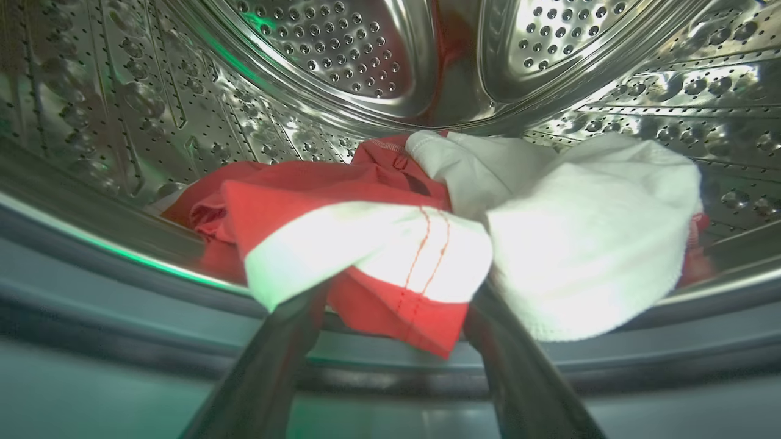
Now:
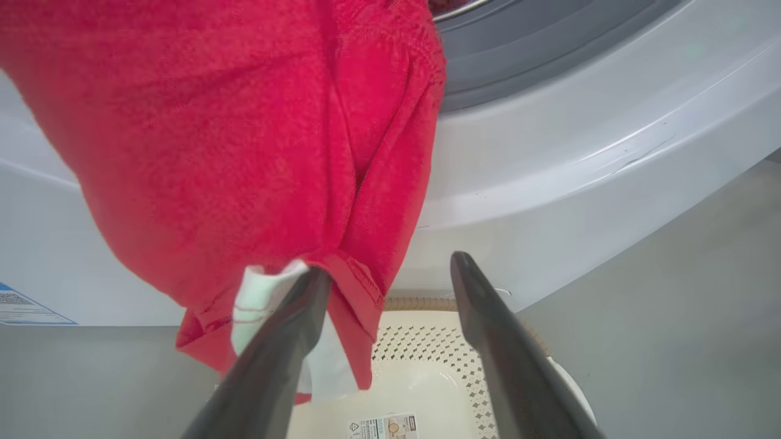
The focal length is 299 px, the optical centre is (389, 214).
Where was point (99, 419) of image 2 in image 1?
out of view
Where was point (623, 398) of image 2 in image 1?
out of view
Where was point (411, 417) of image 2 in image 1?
out of view
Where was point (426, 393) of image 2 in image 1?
out of view
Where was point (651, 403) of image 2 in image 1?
out of view
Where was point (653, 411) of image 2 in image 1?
out of view
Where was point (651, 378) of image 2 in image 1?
out of view
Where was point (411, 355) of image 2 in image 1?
out of view
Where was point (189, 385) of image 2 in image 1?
out of view
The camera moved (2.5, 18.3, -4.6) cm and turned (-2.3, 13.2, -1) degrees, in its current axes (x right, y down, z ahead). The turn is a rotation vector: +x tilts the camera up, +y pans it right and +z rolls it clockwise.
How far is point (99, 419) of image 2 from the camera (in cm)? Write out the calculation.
Same point in image 1: out of view, so can't triangulate
Estimated depth: about 28.5 cm
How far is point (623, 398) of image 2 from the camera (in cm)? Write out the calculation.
Same point in image 1: out of view, so can't triangulate
Estimated depth: about 43.0 cm
